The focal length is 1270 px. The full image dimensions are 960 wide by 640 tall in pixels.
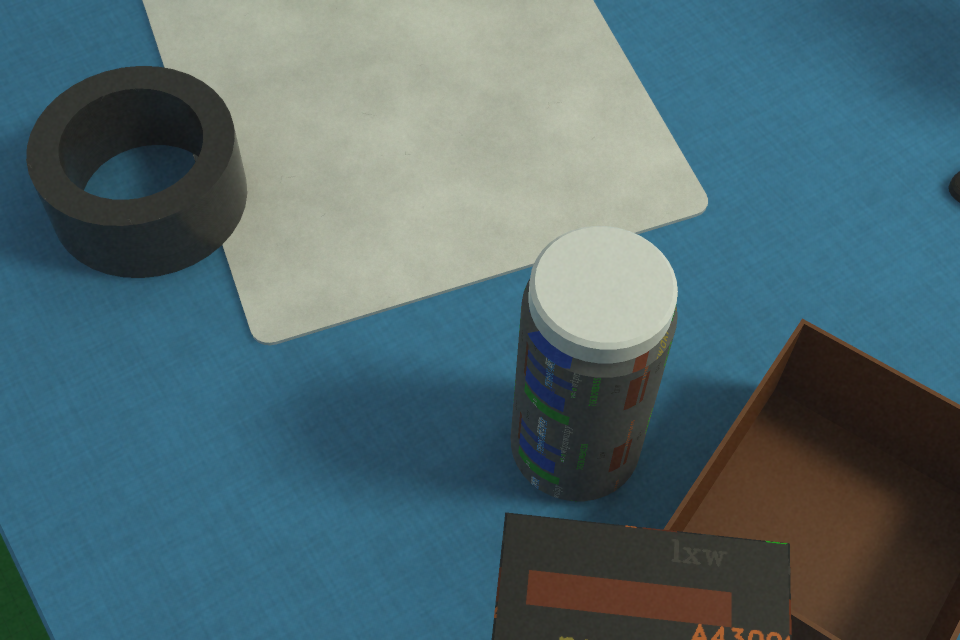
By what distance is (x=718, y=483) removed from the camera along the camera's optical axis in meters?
0.63

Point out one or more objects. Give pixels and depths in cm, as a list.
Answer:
- jar (590,360): 50.6 cm

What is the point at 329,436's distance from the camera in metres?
0.64

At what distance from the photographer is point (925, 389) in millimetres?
582

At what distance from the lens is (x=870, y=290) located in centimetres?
69.2

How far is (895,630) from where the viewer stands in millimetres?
589

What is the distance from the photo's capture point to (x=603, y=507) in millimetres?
622

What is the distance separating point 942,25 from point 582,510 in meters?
0.41

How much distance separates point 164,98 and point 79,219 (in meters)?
0.09

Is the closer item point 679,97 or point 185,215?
point 185,215

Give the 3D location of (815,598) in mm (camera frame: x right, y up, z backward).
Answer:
(158, -131, -596)

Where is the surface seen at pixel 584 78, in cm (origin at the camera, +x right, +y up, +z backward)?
(6.3, 14.6, -76.6)

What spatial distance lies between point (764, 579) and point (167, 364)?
1.184 feet

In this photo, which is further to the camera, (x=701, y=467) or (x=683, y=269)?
(x=683, y=269)

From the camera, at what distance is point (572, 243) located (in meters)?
0.52

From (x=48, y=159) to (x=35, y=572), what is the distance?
215mm

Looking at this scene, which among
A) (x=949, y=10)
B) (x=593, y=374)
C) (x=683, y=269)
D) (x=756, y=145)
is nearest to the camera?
(x=593, y=374)

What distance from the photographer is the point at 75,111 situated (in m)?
0.68
